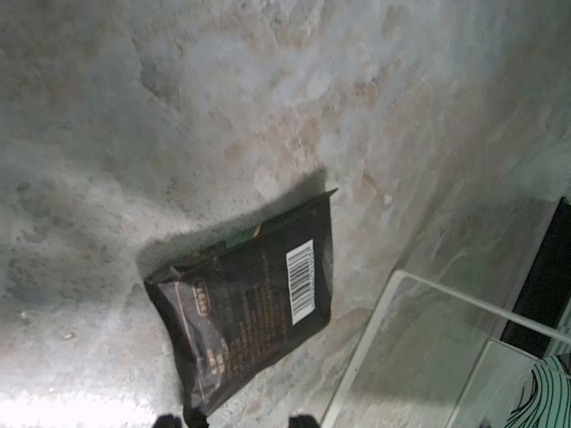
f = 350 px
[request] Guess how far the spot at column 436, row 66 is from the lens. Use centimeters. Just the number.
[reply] 19.6
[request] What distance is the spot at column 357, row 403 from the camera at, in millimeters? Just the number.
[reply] 241
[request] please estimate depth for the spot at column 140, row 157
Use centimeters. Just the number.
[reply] 9.8
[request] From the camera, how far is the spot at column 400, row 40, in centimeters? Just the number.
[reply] 17.0
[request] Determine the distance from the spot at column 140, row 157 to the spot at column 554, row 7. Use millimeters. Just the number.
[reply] 318
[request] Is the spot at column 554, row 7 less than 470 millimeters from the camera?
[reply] yes
